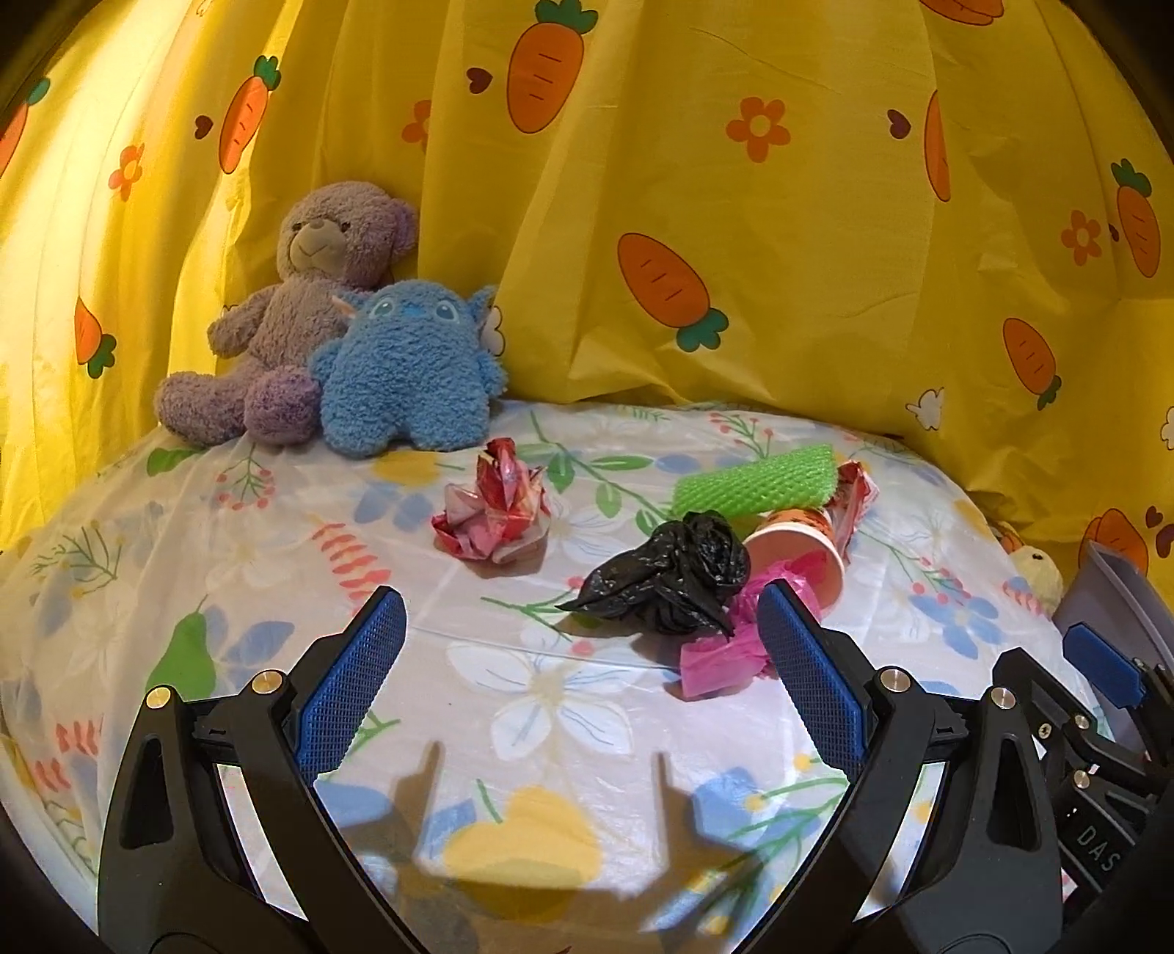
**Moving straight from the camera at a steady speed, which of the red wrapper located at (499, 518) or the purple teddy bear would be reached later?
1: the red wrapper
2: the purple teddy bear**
2

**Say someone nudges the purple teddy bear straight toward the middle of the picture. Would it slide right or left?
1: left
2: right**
2

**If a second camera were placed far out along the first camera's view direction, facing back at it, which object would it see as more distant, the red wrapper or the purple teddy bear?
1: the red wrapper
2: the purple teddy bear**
1

